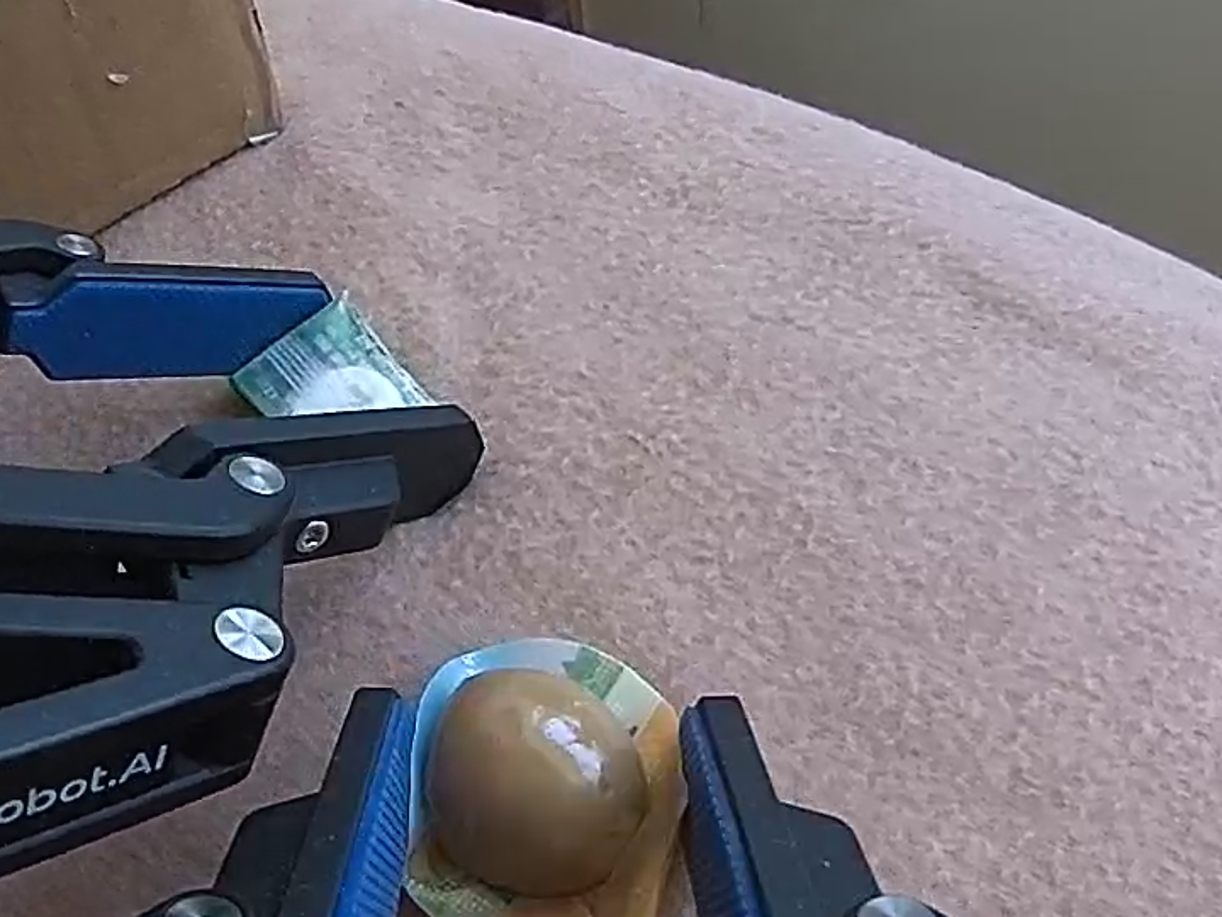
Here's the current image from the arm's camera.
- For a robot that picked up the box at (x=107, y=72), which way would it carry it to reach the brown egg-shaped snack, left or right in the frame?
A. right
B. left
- A
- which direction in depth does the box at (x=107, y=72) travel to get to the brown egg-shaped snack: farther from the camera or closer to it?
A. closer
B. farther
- A
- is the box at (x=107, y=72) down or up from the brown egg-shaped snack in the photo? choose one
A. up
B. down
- A
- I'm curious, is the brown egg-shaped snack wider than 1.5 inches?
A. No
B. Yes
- A
